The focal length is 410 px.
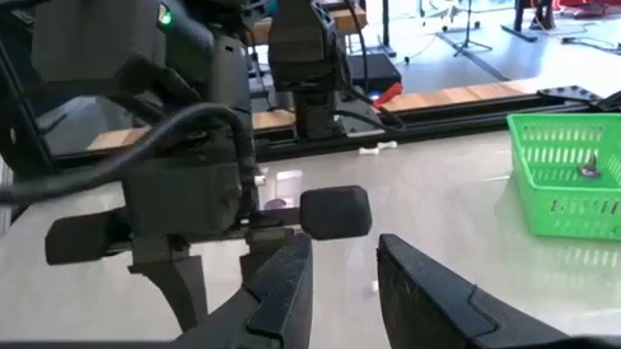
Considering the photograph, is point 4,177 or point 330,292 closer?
point 330,292

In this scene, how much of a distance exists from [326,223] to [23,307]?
0.293 metres

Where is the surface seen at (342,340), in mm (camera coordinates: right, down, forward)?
(22, 114, 281)

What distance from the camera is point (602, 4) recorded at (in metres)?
3.763

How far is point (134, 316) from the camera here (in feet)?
1.054

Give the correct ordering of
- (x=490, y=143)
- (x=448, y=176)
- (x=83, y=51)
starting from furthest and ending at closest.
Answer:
(x=490, y=143) → (x=448, y=176) → (x=83, y=51)

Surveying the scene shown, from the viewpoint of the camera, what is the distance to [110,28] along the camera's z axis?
0.538 ft

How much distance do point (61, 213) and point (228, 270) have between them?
0.813ft

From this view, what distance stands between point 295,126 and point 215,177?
1.205 ft

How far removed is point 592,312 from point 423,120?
0.342m

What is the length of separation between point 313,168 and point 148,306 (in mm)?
248

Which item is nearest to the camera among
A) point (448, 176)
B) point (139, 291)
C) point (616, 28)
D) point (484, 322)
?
point (484, 322)

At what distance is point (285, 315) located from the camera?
6.4 cm

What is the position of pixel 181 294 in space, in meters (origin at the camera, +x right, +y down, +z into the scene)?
(-0.075, 0.070, 0.238)

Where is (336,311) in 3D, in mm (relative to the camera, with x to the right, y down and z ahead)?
(19, 101, 304)

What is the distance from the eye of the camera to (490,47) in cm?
383.3

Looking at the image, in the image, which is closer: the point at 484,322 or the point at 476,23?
the point at 484,322

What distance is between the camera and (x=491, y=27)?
414.3 cm

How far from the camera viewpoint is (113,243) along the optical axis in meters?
0.242

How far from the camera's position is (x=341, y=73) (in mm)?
490

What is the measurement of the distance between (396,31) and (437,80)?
126.8cm

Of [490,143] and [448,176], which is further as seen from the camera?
[490,143]

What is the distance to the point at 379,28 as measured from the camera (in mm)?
4123
